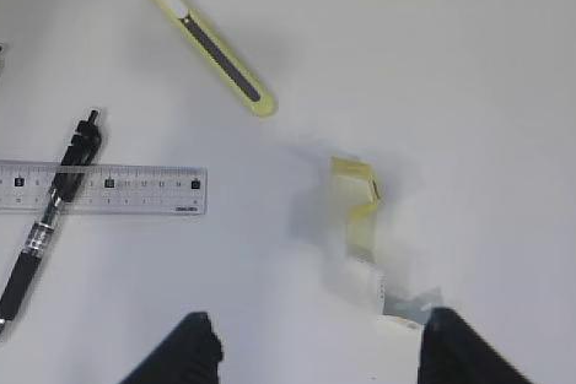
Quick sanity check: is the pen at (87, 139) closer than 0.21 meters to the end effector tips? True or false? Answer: false
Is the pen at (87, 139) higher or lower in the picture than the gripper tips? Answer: higher
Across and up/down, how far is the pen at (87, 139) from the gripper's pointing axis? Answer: left by 0.132 meters / down by 0.044 meters
